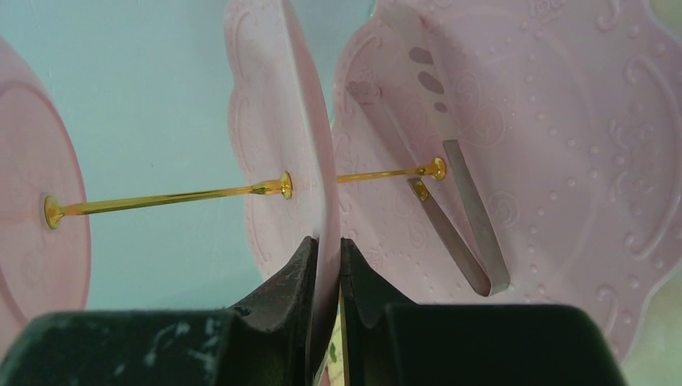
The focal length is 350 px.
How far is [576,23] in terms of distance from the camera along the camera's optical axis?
0.498ft

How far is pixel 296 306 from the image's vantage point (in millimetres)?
77

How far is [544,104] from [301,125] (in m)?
0.12

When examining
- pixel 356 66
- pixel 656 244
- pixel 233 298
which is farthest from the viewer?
pixel 233 298

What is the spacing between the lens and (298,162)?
0.506 feet

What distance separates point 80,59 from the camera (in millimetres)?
272

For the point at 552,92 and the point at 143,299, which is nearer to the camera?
the point at 552,92

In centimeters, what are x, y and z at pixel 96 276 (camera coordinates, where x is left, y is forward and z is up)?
(32.6, 45.7, -10.8)

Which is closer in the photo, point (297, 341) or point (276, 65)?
point (297, 341)

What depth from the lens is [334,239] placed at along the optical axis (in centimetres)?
12.9

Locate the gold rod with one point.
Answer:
(161,197)

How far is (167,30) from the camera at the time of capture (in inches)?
11.00

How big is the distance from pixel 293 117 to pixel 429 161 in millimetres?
102

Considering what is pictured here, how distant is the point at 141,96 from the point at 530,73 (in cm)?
30.9

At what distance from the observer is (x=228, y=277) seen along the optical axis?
22.32 inches

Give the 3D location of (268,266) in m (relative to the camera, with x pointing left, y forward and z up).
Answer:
(0.042, 0.200, -0.041)

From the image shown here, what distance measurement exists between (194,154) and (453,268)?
29.4 cm

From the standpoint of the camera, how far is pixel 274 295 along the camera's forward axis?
0.09 meters
